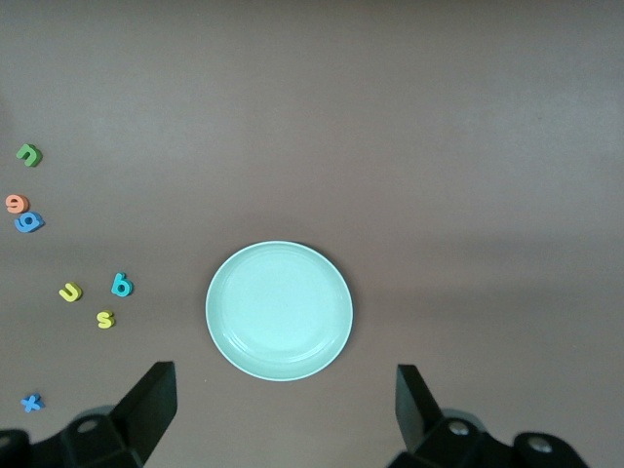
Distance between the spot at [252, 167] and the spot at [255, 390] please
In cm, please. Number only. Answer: 32.4
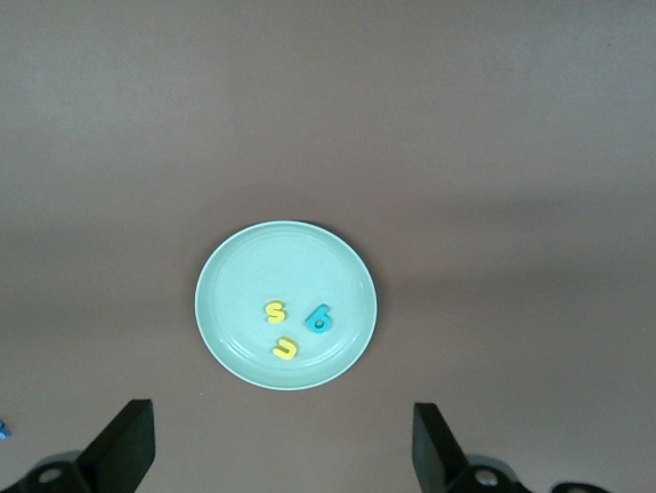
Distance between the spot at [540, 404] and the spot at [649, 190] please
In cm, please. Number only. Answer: 27.3
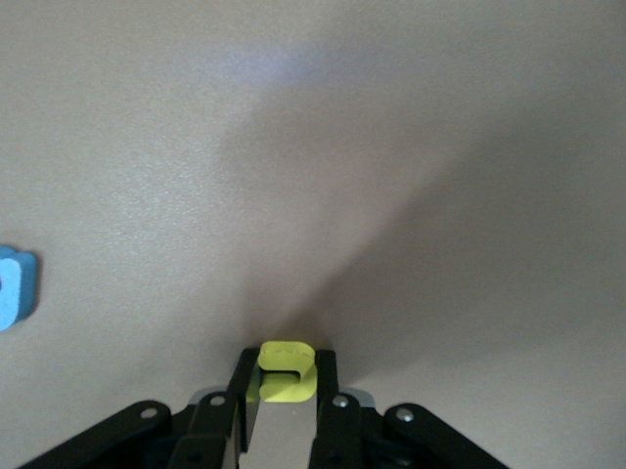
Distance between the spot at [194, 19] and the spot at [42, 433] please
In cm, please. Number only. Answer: 18.5
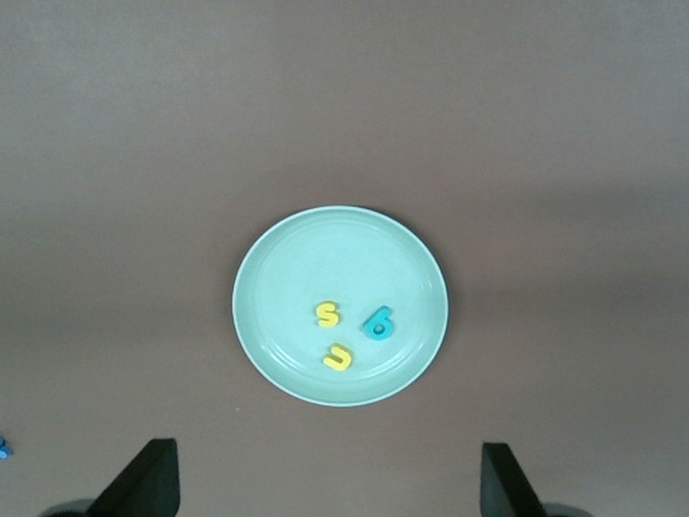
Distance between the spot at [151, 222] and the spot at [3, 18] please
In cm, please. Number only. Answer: 20.3
